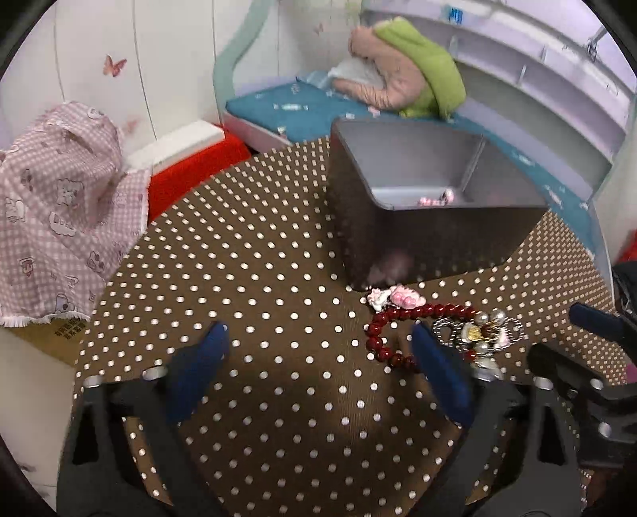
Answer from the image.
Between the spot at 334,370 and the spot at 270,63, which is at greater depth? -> spot at 270,63
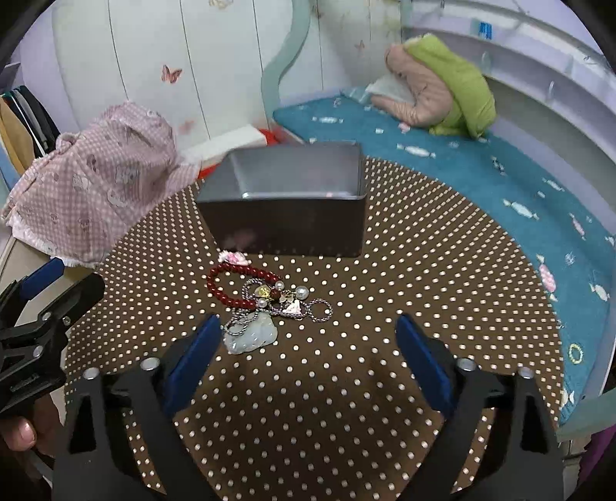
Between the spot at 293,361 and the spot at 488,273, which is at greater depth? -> spot at 488,273
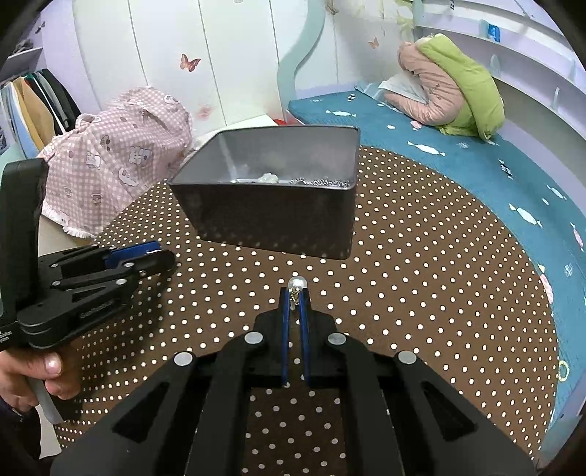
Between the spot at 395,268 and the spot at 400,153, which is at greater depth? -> spot at 400,153
